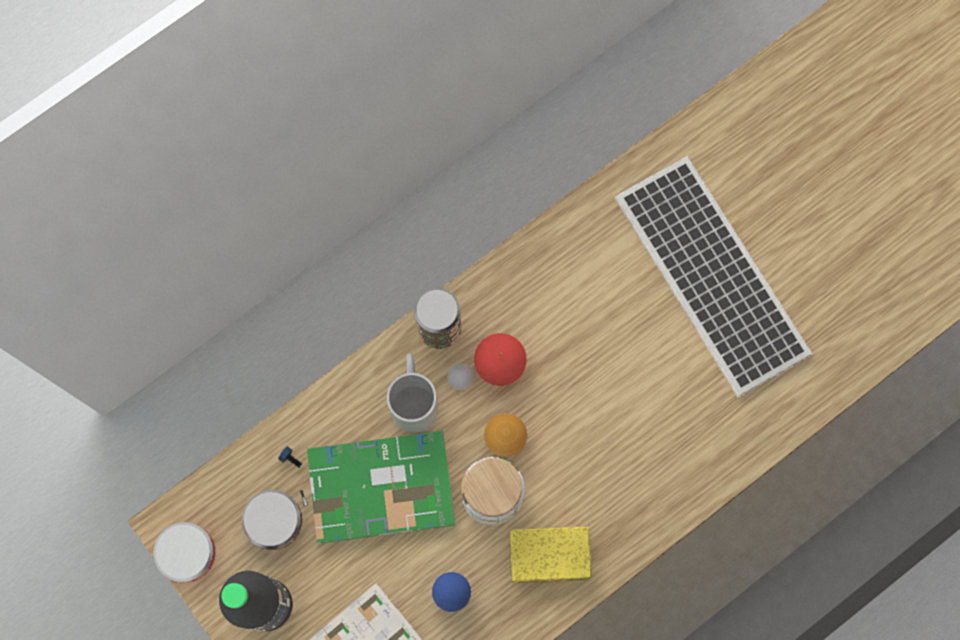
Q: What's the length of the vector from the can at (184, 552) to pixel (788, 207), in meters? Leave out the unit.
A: 1.04
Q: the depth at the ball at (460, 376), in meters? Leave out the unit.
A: 2.25
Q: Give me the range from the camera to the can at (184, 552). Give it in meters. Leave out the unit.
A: 2.20
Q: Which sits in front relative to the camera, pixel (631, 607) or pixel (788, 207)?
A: pixel (788, 207)
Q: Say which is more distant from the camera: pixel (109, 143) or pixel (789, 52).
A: pixel (789, 52)
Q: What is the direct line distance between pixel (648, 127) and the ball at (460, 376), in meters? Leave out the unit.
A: 1.06
